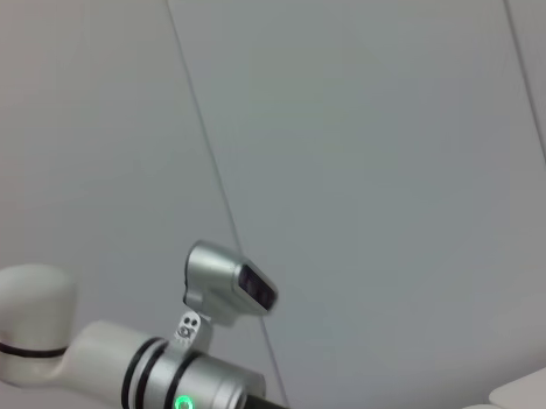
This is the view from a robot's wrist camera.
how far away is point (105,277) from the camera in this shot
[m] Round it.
0.79m
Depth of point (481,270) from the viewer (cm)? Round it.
88cm
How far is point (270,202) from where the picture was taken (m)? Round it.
0.83m
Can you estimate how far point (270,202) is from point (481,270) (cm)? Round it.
28cm
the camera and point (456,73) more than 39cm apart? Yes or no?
yes
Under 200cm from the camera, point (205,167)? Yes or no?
yes
